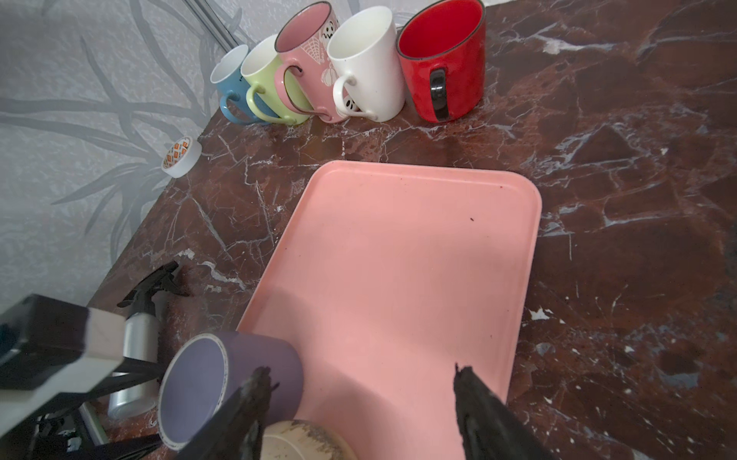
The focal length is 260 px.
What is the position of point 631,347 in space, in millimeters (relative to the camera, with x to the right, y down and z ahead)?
(184, 73, 174)

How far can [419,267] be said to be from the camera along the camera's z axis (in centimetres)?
25.6

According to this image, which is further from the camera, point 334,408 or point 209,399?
point 334,408

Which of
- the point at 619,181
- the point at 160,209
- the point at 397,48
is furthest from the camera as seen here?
the point at 160,209

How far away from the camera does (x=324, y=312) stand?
280 mm

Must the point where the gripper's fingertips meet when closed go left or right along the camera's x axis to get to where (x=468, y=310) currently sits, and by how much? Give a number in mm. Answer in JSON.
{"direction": "right", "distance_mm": 95}

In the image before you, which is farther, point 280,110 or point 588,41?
point 280,110

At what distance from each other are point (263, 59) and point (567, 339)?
509mm

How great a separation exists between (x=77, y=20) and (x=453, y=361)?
0.82 m

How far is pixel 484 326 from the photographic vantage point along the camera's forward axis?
211mm

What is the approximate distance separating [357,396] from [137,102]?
72.9 cm

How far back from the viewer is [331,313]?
275 mm

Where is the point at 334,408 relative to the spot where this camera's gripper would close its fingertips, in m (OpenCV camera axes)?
(-0.021, 0.099, 0.140)

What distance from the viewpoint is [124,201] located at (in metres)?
0.59

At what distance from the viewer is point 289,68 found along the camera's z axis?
333 millimetres

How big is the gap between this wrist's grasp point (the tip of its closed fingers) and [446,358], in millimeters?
148

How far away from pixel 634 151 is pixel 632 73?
89 mm

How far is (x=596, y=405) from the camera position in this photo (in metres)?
0.17

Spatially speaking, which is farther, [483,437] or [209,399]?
[209,399]

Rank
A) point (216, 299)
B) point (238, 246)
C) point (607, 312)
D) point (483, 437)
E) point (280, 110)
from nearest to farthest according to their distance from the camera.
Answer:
1. point (483, 437)
2. point (607, 312)
3. point (216, 299)
4. point (238, 246)
5. point (280, 110)

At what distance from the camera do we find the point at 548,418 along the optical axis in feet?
0.58

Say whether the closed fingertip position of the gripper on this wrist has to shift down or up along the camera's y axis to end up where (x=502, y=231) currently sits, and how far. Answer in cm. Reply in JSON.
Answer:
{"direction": "up", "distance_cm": 5.1}

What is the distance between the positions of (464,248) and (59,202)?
74.3 cm

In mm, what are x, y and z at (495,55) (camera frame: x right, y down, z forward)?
(176, -214, 334)

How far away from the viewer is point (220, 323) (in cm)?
33.9

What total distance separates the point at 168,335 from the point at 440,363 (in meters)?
0.38

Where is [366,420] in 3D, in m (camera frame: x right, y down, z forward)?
(0.006, 0.150, 0.220)
